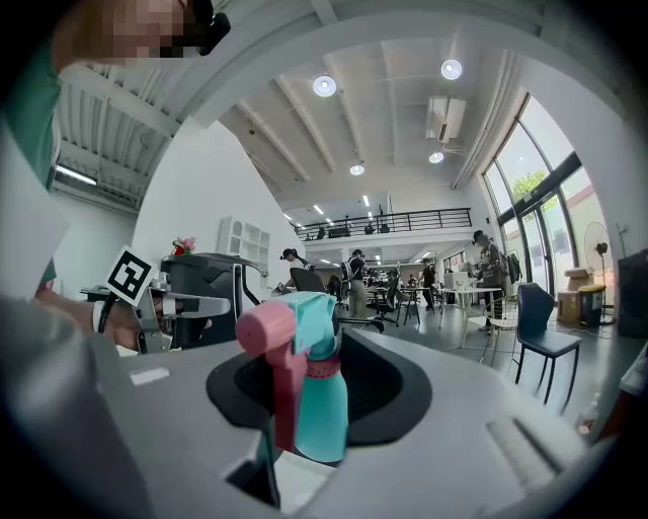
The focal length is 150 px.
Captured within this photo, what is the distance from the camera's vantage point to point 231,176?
2284mm

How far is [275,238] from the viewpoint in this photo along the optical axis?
3317 mm

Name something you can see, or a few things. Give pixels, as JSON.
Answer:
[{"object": "spray bottle", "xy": [314, 405]}]

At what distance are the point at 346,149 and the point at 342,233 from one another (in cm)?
326.1

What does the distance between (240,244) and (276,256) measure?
1090mm

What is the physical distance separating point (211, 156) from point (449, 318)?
17.442 feet

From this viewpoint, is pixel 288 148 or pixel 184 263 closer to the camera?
pixel 184 263

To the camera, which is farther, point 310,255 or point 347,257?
point 310,255

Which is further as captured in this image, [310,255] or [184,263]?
[310,255]

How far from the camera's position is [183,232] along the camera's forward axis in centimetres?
157.1

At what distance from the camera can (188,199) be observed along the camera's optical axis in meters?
1.611

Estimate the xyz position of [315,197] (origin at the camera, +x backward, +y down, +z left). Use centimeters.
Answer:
(-655.7, -252.9, 26.5)

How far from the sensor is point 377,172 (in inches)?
217.28

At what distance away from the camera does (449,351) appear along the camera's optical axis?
4.234 ft

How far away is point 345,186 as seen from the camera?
6.074 m

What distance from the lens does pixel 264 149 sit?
4698 mm

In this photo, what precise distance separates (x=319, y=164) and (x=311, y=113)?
218.0cm

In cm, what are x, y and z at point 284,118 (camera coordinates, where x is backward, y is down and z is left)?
(-374.1, -420.0, 115.1)
